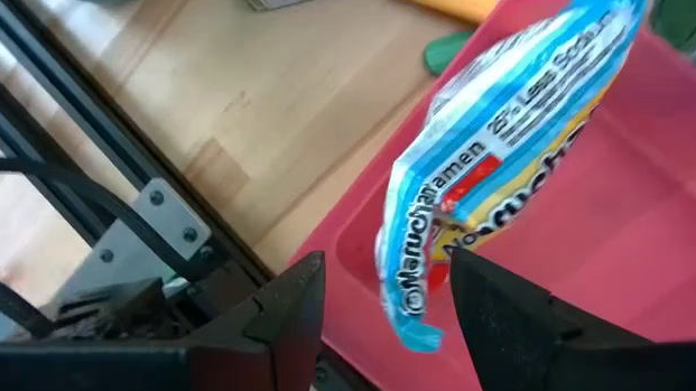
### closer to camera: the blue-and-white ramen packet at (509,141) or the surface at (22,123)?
the blue-and-white ramen packet at (509,141)

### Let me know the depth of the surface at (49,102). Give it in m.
0.256 m

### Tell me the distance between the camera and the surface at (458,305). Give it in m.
0.097 m

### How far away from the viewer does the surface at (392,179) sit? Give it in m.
0.123 m

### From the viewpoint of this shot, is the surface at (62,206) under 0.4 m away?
yes

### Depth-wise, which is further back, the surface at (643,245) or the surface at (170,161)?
the surface at (170,161)

